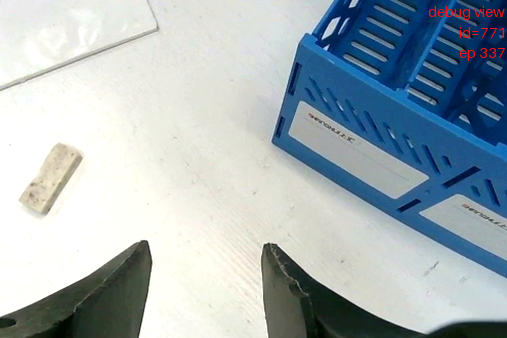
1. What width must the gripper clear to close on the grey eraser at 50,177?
Something like 2.2 cm.
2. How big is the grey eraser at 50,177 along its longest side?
About 5.7 cm, I think.
